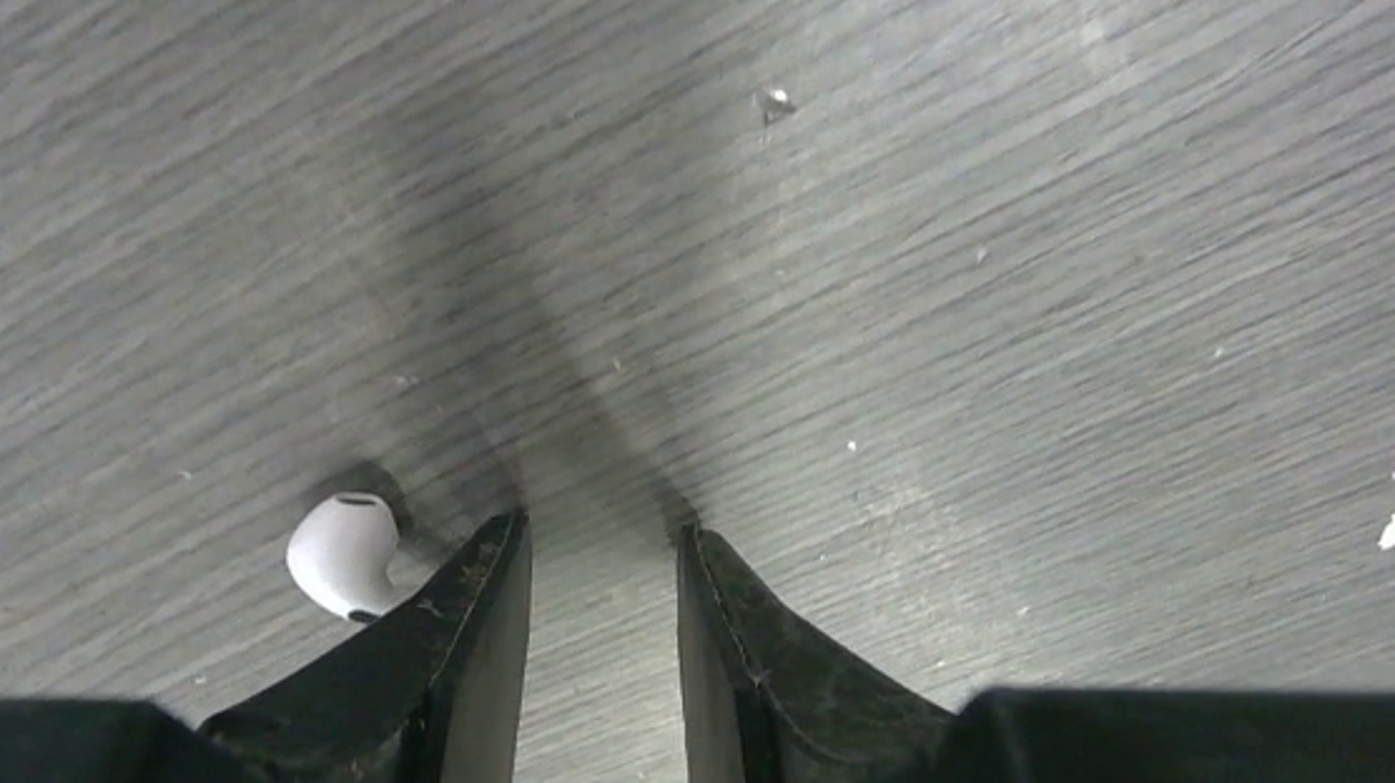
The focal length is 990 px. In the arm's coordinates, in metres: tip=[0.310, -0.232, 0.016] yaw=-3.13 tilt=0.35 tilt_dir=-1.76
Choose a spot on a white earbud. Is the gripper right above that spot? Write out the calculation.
White earbud: pixel (344, 555)
Going straight down, the gripper lands at: (597, 533)
Error right in the image: about -0.035 m
Error up in the image: about 0.005 m (as if seen from straight overhead; perspective puts the point's pixel below the landing spot)
Image right, in the arm's axes = (cos(yaw), sin(yaw)) = (cos(-3.13), sin(-3.13)) = (-1.000, -0.012)
Image up, in the arm's axes = (-sin(yaw), cos(yaw)) = (0.012, -1.000)
Move = error right * image right + error up * image up = -0.035 * (-1.000, -0.012) + 0.005 * (0.012, -1.000) = (0.035, -0.005) m
Target = tip + move = (0.310, -0.232) + (0.035, -0.005) = (0.345, -0.237) m
Length of the move = sqrt(0.035^2 + (-0.005)^2) = 0.035 m
Lined up (within 0.02 m)? 0.035 >= 0.02, so no
